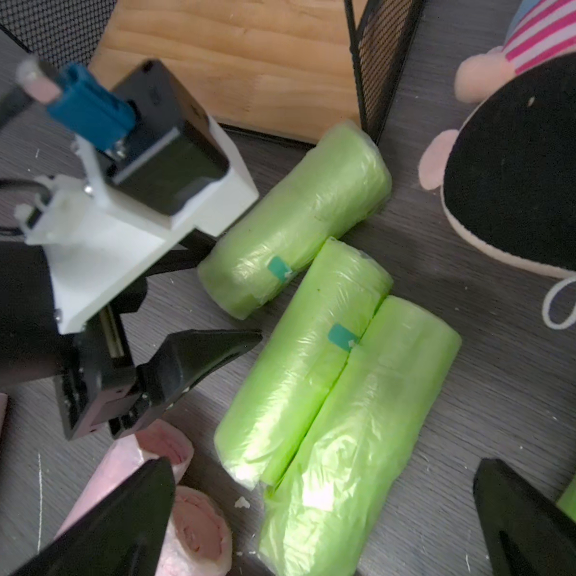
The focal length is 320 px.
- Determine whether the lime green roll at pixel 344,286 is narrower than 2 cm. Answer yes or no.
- No
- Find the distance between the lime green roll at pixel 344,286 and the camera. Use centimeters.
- 18.3 cm
